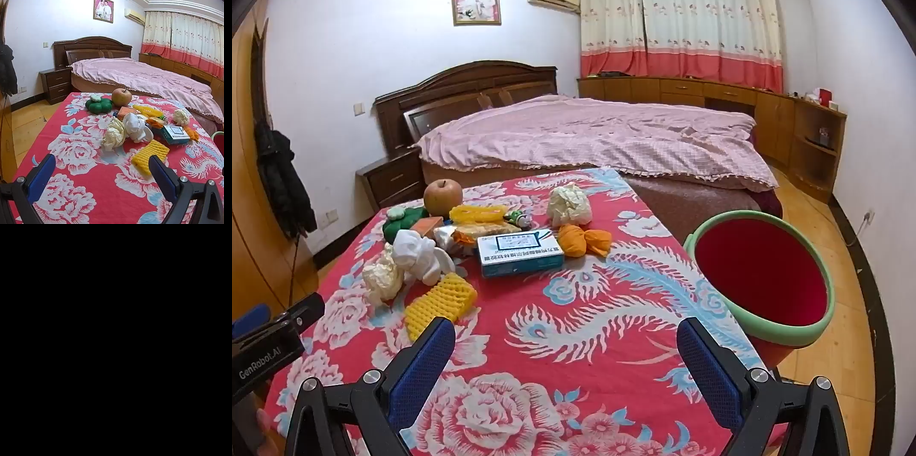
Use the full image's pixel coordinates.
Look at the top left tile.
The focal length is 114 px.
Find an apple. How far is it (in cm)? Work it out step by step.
Location: (121, 97)
Edges: (111, 96), (132, 98)
Size in pixels = √((132 - 111)² + (98 - 96)²) = 21 px
True size ≈ 7.4 cm
Depth = focal length × true size / size in pixels = 114 × 7.4 / 21 = 40.2 cm
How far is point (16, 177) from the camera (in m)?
0.171
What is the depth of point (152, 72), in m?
1.527
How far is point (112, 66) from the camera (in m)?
1.593
